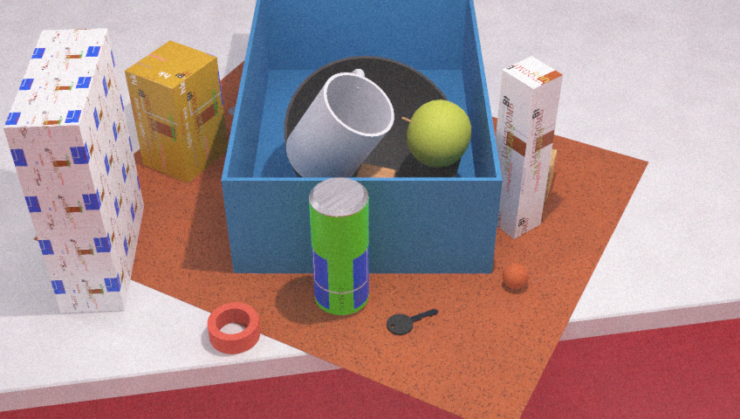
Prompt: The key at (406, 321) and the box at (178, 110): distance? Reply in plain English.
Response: roughly 33.3 cm

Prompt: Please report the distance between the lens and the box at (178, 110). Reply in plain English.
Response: Maybe 100.9 cm.

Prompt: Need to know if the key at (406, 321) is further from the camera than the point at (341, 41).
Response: no

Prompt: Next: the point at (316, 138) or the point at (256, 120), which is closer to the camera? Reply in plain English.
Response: It looks like the point at (316, 138) is nearer.

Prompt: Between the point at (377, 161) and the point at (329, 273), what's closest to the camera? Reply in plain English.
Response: The closer one is the point at (329, 273).

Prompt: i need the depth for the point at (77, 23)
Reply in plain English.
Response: It's roughly 134.5 cm from the lens.

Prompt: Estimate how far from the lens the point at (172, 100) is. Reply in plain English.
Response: Close to 99.9 cm.

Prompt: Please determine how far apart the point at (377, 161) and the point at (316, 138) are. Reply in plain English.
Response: The distance is about 15.3 cm.

